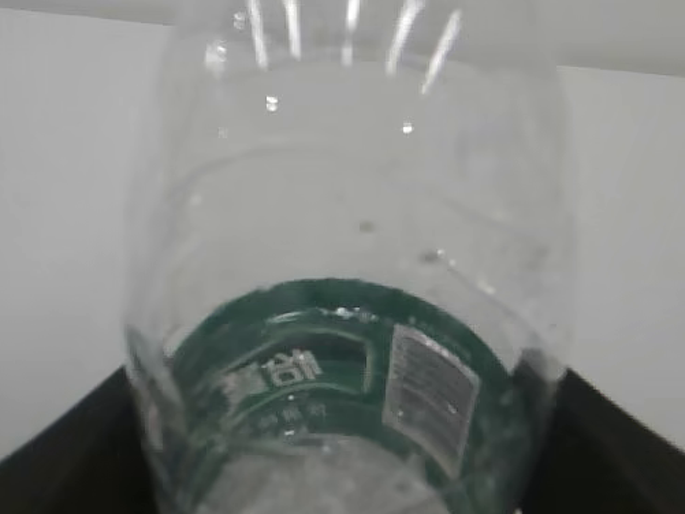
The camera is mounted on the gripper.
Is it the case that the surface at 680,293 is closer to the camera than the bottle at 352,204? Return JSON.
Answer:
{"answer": true}
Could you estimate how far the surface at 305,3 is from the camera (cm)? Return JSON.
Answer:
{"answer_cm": 38.5}
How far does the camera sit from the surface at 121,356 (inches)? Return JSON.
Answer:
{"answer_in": 8.7}
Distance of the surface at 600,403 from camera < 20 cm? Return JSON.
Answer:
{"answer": true}
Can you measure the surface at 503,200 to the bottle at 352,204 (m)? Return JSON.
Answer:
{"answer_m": 0.067}
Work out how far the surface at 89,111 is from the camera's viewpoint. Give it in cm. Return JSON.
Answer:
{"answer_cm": 33.3}
